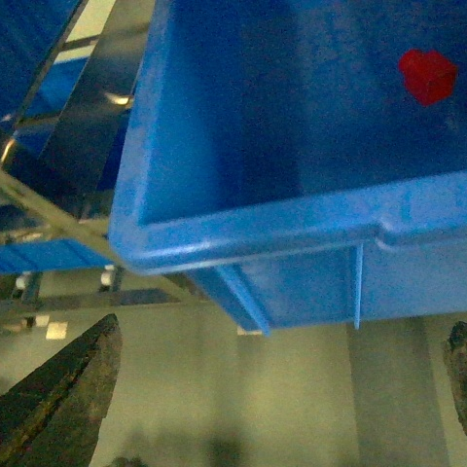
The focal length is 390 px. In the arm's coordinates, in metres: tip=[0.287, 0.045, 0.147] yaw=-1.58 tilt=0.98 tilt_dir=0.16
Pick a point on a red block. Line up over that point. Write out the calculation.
Red block: pixel (428, 77)
Going straight down, the gripper lands at: (332, 388)
Gap right in the picture ≈ 0.113 m
Gap up in the picture ≈ 0.282 m
Picture right, in the arm's axes = (cos(yaw), sin(yaw)) = (cos(-1.58), sin(-1.58)) = (-0.009, -1.000)
Picture up, in the arm's axes = (-sin(yaw), cos(yaw)) = (1.000, -0.009)
Move = gap right × picture right + gap up × picture up = 0.113 × (-0.009, -1.000) + 0.282 × (1.000, -0.009) = (0.281, -0.116) m
Goal = tip + move = (0.287, 0.045) + (0.281, -0.116) = (0.568, -0.071) m
Distance to move = √(0.281² + (-0.116)²) = 0.304 m
Lined up before moving (within 0.02 m)? 0.304 ≥ 0.02, so no
